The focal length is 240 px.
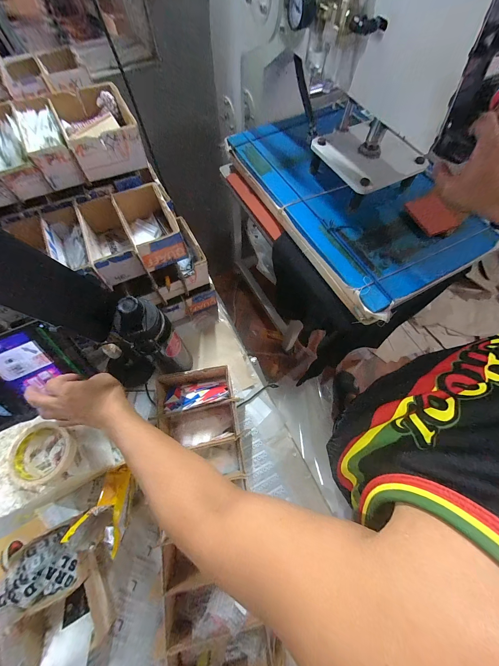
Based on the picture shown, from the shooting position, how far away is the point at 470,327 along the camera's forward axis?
1.442 meters

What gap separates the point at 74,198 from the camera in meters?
0.484

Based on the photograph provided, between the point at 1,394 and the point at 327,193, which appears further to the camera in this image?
the point at 327,193

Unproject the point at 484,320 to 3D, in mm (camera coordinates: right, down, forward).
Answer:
(1392, -71, 1430)

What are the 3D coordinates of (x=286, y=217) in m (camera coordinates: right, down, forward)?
(0.085, -0.264, 0.551)

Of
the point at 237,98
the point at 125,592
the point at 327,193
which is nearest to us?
the point at 125,592

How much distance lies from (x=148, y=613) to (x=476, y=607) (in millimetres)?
566

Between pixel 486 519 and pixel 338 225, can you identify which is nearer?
pixel 486 519

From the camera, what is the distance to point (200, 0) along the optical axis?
59.1cm

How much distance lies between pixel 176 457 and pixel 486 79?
0.633 metres

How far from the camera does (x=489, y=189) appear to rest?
351 millimetres

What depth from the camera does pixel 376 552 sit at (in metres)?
0.142

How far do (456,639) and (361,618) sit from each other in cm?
4.1

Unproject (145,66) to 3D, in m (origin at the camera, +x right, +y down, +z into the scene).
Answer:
(-0.297, -0.762, 0.692)

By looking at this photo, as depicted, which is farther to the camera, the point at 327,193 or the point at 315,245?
the point at 327,193

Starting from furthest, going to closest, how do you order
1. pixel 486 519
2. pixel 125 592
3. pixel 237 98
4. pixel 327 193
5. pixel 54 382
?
1. pixel 237 98
2. pixel 327 193
3. pixel 125 592
4. pixel 54 382
5. pixel 486 519

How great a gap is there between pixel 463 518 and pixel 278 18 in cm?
76.4

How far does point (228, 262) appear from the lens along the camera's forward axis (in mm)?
1432

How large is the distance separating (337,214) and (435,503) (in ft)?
1.776

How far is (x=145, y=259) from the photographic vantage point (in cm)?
47.0

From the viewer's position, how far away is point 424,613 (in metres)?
0.110

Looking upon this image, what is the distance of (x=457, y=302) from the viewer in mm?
1502

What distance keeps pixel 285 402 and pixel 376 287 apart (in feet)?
2.308
